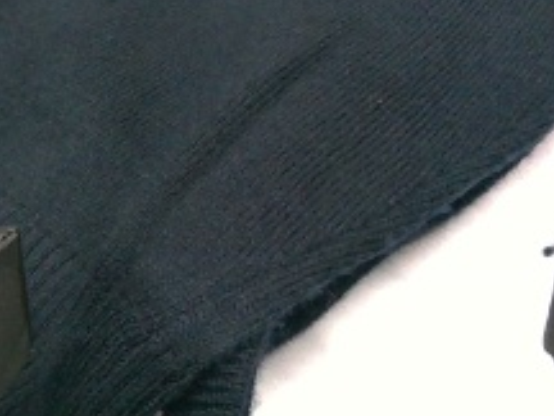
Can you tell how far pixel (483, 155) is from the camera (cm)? 14.6 cm or so.
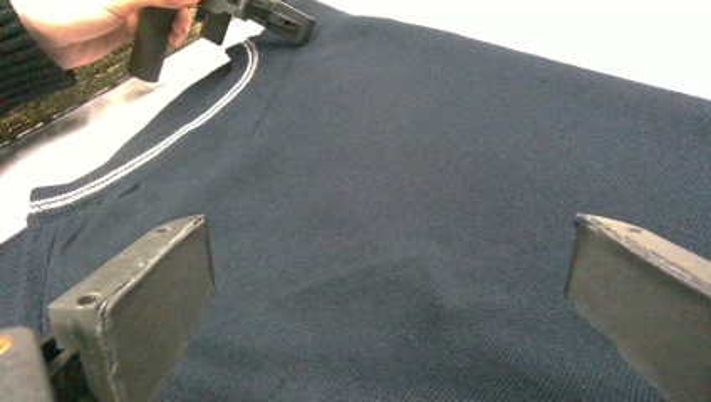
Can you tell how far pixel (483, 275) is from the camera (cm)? 16.7 cm or so.
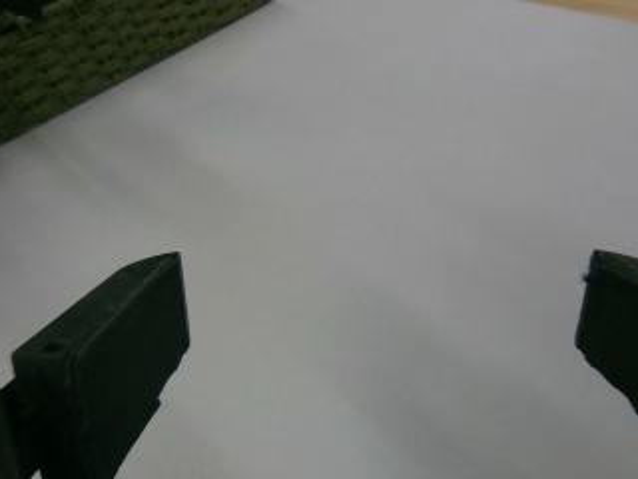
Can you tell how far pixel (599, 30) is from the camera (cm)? 32.0 cm or so.
